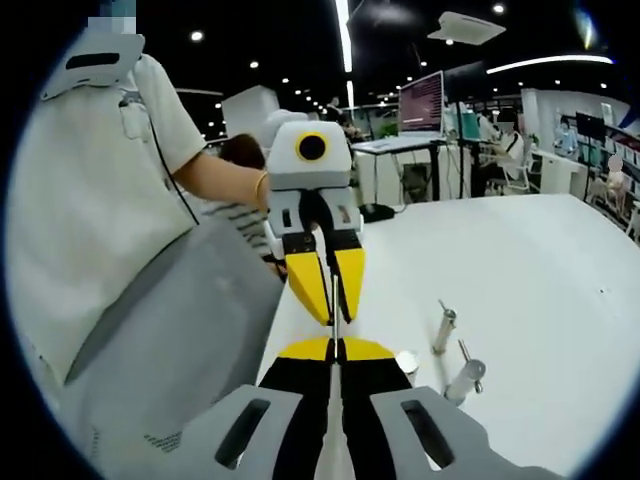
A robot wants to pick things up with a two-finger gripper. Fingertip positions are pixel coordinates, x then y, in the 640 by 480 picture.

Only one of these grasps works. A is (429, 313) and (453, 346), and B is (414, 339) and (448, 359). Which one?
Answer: A

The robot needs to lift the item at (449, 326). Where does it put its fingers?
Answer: [[423, 324], [463, 335]]

